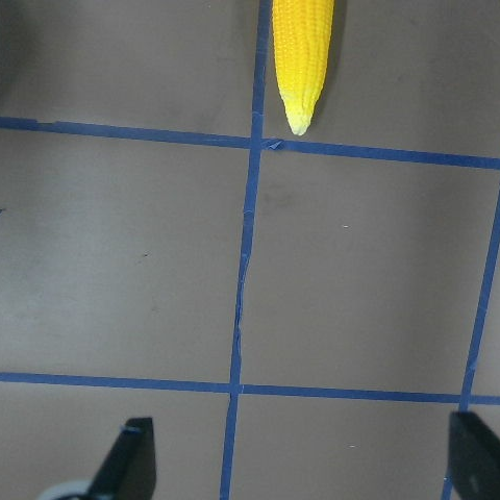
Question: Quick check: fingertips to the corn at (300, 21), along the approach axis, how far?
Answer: 0.235 meters

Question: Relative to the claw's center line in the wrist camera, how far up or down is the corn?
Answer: Up 0.212 meters

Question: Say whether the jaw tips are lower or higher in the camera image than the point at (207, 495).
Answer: Higher

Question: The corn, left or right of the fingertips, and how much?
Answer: Right 0.015 meters

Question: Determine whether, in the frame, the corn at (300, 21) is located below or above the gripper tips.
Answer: Above

